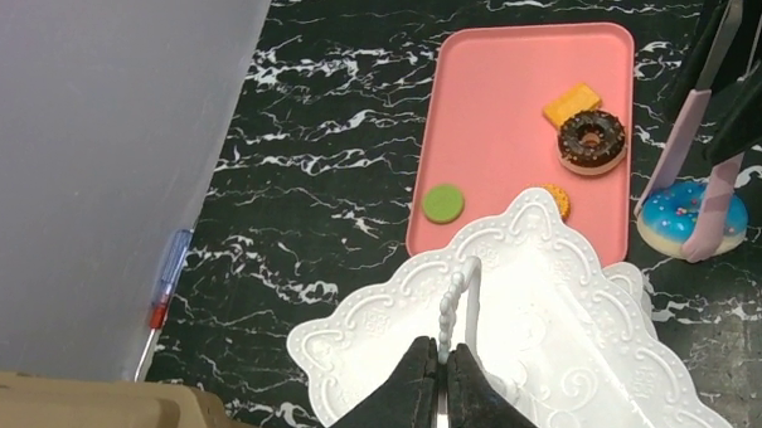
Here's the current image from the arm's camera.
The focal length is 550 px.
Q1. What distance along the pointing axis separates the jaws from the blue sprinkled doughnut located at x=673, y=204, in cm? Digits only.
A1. 18.0

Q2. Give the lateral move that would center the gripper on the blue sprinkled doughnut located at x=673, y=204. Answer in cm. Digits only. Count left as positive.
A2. -14.5

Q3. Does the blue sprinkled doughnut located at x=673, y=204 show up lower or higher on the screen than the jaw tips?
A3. higher

